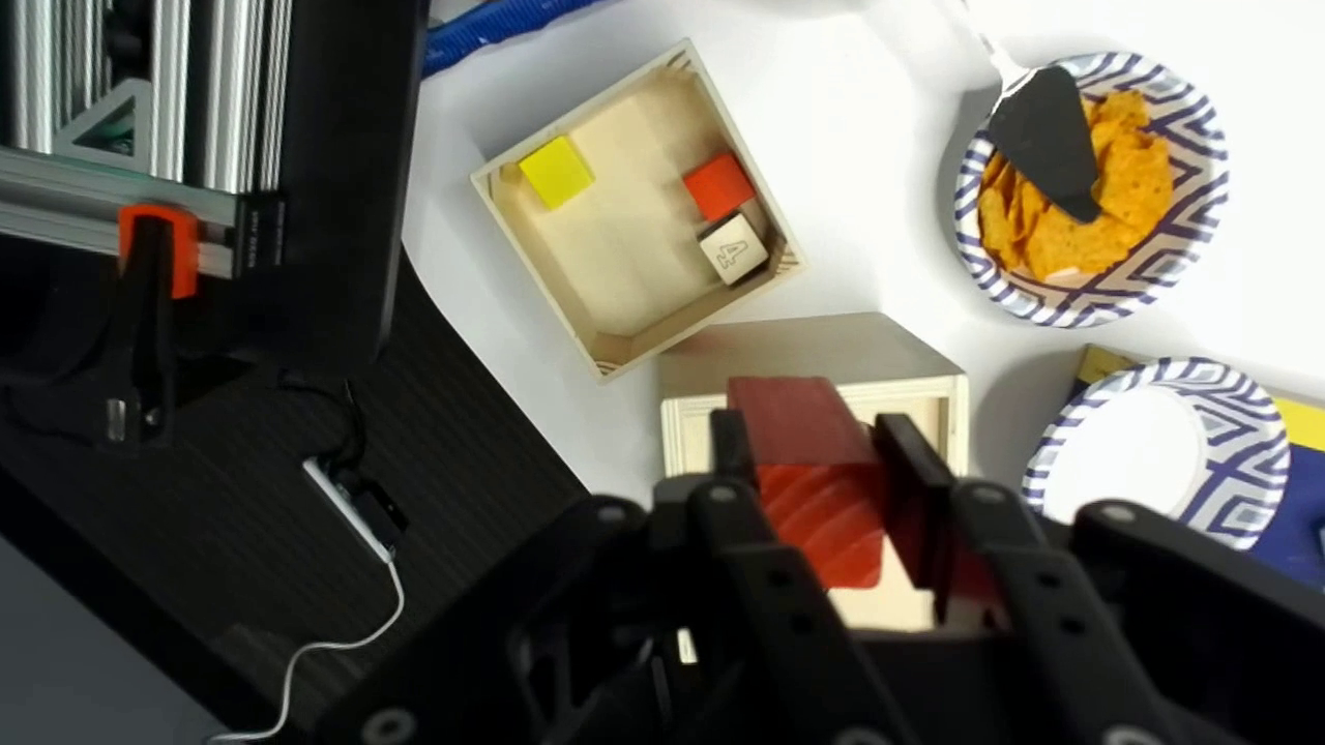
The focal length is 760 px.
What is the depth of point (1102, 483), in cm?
45.5
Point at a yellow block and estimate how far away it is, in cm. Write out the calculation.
Pixel: (554, 169)
Endpoints: (533, 188), (579, 157)
Apparent size = √((579 - 533)² + (188 - 157)²) = 55 px
Physical size ≈ 3.0 cm
Distance from the camera = focal length · physical size / apparent size = 760 · 3.0 / 55 = 41.5 cm
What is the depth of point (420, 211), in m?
0.453
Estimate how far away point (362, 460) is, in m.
1.359
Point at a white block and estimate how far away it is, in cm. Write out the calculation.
Pixel: (733, 246)
Endpoints: (718, 225), (749, 271)
Apparent size = √((749 - 718)² + (271 - 225)²) = 55 px
Physical size ≈ 3.2 cm
Distance from the camera = focal length · physical size / apparent size = 760 · 3.2 / 55 = 44.2 cm
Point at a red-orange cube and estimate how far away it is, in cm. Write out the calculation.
Pixel: (719, 187)
Endpoints: (706, 164), (733, 211)
Apparent size = √((733 - 706)² + (211 - 164)²) = 54 px
Physical size ≈ 2.9 cm
Distance from the camera = focal length · physical size / apparent size = 760 · 2.9 / 54 = 40.8 cm
